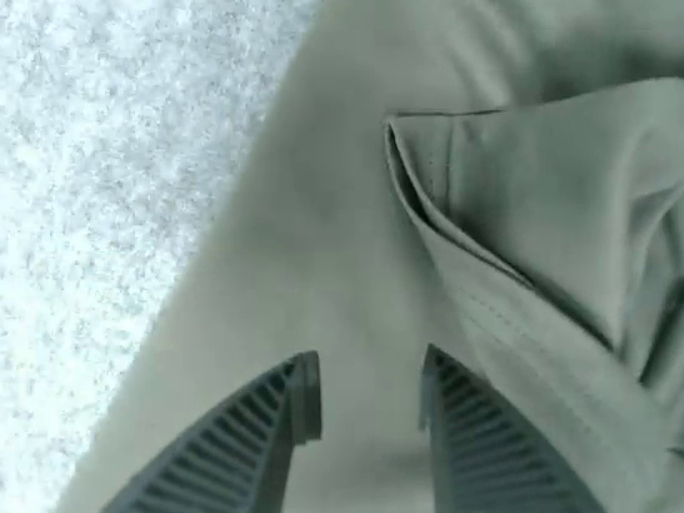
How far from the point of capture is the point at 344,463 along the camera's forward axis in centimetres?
17.4

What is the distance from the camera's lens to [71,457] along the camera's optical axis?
0.638ft

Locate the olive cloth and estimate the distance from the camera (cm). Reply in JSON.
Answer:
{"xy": [330, 220], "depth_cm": 17.3}

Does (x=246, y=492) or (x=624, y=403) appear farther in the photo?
(x=624, y=403)

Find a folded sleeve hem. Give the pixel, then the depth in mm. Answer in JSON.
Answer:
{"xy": [425, 152], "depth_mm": 152}

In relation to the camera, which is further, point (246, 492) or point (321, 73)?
point (321, 73)

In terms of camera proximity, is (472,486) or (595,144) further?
(595,144)

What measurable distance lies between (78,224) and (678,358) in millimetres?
183

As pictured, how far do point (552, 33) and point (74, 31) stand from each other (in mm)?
147

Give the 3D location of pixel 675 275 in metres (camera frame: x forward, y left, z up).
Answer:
(0.143, -0.086, -0.005)

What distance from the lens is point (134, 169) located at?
184mm

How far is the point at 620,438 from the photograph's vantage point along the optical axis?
0.466ft

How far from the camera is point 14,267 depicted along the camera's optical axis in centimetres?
19.3

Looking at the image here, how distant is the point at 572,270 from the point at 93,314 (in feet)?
0.49

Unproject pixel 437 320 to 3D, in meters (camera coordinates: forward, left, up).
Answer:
(0.157, -0.027, -0.018)

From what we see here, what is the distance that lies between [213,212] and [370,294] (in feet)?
0.19

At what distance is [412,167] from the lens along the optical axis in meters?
0.15

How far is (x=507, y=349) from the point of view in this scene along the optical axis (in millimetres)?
142

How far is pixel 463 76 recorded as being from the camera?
0.532ft
